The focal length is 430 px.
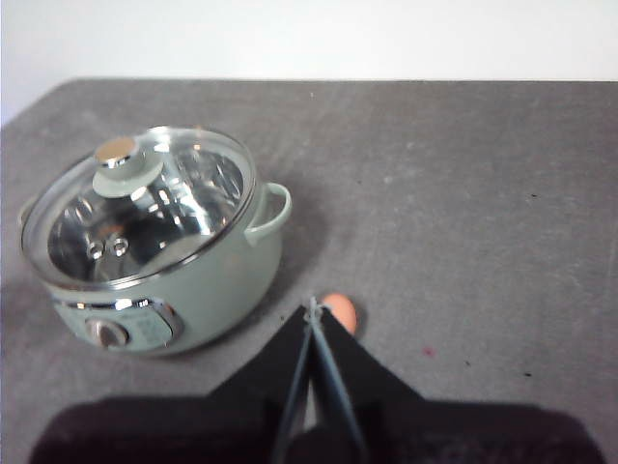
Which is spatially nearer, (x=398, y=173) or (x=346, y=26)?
(x=398, y=173)

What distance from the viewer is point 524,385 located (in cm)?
39.0

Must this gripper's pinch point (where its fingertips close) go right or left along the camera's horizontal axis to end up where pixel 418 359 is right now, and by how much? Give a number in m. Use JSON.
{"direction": "right", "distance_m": 0.098}

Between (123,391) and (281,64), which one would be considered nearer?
(123,391)

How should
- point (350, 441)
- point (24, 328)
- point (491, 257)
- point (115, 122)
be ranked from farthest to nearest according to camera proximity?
point (115, 122)
point (24, 328)
point (491, 257)
point (350, 441)

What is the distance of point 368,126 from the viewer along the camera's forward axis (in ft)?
2.29

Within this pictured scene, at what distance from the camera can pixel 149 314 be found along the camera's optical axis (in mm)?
387

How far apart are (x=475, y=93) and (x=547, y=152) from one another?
0.588 feet

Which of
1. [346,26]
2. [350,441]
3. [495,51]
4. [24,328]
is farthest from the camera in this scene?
[346,26]

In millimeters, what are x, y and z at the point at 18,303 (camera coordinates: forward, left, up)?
(551, 376, -91)

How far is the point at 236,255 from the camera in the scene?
411mm

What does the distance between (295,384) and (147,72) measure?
1.00 metres

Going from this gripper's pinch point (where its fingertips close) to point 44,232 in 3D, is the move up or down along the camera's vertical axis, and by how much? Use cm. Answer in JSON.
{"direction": "up", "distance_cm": 2.4}

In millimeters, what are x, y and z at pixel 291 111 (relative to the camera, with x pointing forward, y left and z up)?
(766, 45, 209)

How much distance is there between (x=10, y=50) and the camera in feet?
3.36

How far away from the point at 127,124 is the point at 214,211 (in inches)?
16.24

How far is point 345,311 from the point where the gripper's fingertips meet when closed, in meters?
0.30

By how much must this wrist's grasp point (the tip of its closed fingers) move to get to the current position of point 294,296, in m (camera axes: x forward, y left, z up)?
(0.362, 0.026, -0.049)

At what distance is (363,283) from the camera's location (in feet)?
1.61

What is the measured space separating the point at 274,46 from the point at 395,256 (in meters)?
0.51

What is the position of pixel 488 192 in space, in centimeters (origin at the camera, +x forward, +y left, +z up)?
(55.7, -21.8, 4.8)

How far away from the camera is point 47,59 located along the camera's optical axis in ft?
3.30

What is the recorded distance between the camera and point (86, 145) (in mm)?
790

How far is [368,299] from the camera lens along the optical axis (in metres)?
0.48

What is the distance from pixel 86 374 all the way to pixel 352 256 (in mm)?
318

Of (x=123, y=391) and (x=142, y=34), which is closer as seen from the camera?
(x=123, y=391)

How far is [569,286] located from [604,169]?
199 millimetres
